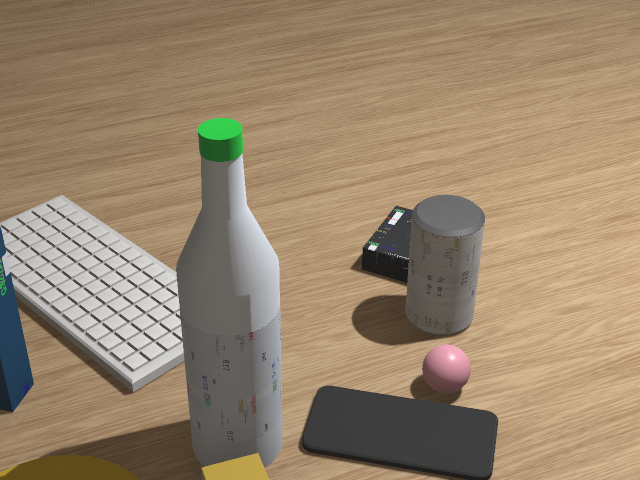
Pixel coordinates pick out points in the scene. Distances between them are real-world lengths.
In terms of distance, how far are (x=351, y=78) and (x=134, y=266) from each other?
507mm

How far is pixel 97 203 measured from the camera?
1.163 m

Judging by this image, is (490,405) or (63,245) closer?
(490,405)

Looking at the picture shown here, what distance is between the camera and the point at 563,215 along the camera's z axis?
3.772 ft

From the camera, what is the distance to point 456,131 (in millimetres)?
1302

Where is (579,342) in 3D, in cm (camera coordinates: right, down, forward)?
(24.6, 9.7, 97.5)

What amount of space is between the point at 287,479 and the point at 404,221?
34.9 cm

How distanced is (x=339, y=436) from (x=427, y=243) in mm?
190

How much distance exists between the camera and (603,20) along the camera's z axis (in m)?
1.587

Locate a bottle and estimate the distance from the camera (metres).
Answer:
(230, 312), 0.739 metres

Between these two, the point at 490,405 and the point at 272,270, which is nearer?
the point at 272,270

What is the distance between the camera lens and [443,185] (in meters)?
1.199

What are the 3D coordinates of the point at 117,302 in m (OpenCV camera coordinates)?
(-0.195, 0.060, 0.992)

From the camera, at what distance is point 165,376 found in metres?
0.933

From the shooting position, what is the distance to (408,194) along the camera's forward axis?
3.880ft

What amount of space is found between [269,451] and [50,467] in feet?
0.577

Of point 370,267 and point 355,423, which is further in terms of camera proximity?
point 370,267

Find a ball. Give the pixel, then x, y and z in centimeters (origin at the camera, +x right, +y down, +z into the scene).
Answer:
[446, 368], at (11.0, 11.1, 89.2)

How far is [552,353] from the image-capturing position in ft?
3.157
